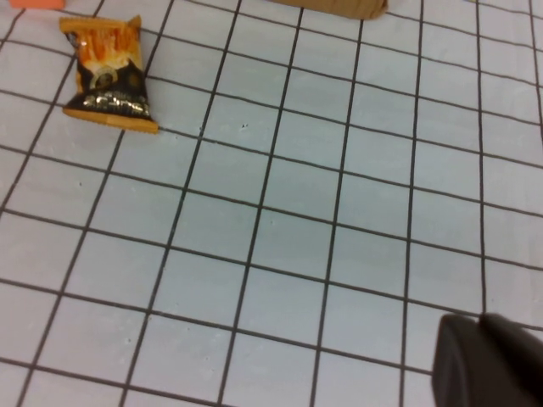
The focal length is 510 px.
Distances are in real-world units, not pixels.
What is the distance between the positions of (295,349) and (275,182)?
108 mm

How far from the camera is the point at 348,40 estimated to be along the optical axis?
0.402 m

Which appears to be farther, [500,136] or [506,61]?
[506,61]

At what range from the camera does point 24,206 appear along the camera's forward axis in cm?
30.3

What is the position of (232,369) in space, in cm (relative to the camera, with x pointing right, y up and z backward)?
(-2.0, -8.3, -27.9)

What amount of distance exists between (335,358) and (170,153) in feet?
0.535

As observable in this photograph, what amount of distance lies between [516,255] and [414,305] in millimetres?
82

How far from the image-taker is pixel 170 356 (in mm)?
277

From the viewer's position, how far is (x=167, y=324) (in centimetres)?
28.4

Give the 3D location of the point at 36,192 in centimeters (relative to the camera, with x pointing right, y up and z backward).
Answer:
(-13.8, 1.4, -30.8)

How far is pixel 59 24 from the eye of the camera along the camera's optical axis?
332 mm

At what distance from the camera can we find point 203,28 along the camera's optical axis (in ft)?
1.265

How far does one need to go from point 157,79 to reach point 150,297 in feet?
0.514

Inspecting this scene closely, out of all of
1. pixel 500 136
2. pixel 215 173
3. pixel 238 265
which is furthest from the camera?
pixel 500 136

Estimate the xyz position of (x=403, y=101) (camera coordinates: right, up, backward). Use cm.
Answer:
(9.8, 8.4, -38.1)

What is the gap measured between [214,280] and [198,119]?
0.115 meters

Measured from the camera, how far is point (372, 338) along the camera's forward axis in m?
0.297

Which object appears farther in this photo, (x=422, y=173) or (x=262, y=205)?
(x=422, y=173)

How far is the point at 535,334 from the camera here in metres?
0.313

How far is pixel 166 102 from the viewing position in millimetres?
350

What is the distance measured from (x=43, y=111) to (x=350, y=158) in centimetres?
20.3

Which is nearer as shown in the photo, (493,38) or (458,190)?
(458,190)

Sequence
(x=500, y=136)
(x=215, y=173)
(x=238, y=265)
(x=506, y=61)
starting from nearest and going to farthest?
(x=238, y=265), (x=215, y=173), (x=500, y=136), (x=506, y=61)
